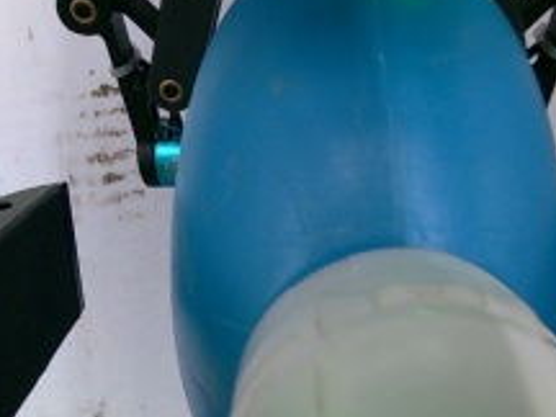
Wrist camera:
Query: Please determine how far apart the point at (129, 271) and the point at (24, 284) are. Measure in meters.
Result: 0.225 meters
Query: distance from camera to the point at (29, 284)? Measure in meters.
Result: 0.085 meters
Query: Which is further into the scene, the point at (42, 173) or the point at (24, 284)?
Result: the point at (42, 173)
